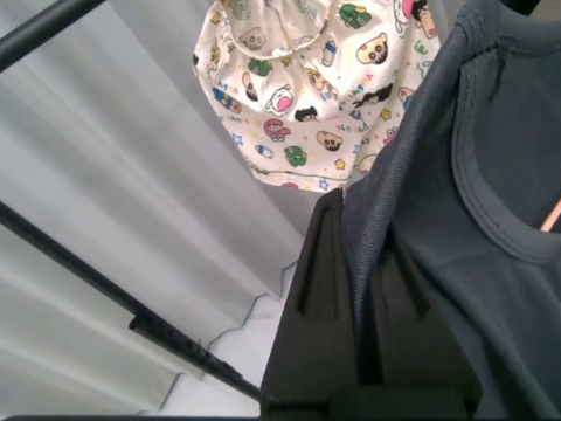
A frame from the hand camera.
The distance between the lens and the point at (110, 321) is 4.2 feet.
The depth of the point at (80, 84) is 3.4 feet.
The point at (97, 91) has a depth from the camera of 3.4 feet.
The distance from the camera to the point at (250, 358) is 4.6 feet.
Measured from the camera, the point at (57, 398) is 4.2 feet away.
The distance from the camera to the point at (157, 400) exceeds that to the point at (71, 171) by 1.2 feet.
